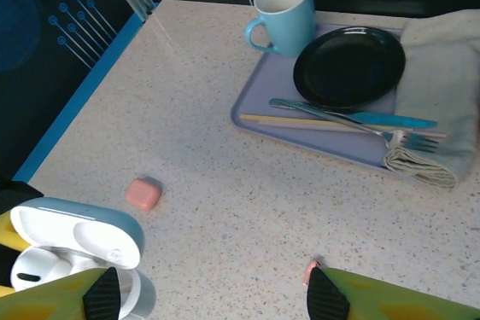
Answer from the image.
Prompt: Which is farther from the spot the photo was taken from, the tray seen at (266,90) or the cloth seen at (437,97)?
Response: the tray

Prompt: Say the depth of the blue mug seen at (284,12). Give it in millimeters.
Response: 460 millimeters

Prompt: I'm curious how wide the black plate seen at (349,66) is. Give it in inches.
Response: 5.9 inches

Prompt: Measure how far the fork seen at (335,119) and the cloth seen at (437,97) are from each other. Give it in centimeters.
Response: 12.0 centimeters

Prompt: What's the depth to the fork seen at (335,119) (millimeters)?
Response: 452 millimeters

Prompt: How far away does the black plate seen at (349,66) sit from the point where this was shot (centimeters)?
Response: 48.5 centimeters

